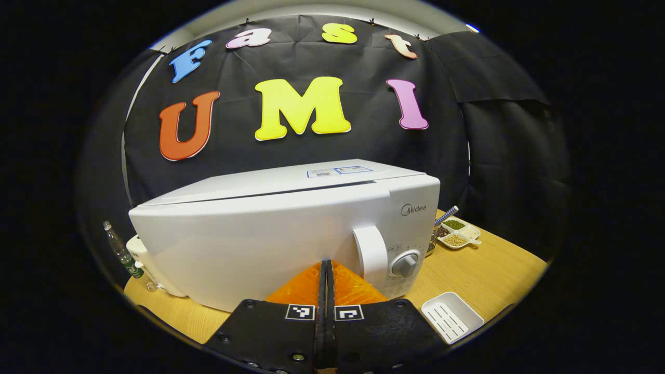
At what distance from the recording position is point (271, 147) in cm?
52.5

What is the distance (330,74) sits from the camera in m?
0.523

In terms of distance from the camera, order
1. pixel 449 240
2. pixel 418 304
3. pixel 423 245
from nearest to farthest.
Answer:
pixel 423 245 < pixel 418 304 < pixel 449 240

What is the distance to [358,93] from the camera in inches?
21.92

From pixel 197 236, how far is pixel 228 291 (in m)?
0.087

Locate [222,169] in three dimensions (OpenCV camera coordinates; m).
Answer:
(-0.373, -0.077, 0.482)

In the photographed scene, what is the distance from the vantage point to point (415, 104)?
1.923 feet

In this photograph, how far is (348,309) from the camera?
0.209 ft

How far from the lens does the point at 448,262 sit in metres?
0.271

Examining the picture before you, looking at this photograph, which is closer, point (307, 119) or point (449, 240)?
point (449, 240)

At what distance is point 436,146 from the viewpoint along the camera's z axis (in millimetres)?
627

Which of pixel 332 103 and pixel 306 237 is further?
pixel 332 103

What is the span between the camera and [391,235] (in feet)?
0.465

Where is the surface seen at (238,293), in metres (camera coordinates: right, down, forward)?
(-0.105, 0.133, 0.130)

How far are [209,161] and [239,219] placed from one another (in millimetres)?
518

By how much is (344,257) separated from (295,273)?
0.161 ft

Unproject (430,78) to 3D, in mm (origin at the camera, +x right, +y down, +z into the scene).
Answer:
(511, -645, 549)

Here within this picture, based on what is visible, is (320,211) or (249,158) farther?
(249,158)

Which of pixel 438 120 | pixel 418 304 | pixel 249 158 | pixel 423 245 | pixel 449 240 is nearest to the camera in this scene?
pixel 423 245

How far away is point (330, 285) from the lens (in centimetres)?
9.6

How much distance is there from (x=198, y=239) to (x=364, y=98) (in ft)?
2.281

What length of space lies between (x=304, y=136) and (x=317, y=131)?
50mm

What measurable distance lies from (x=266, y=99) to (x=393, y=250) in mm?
629
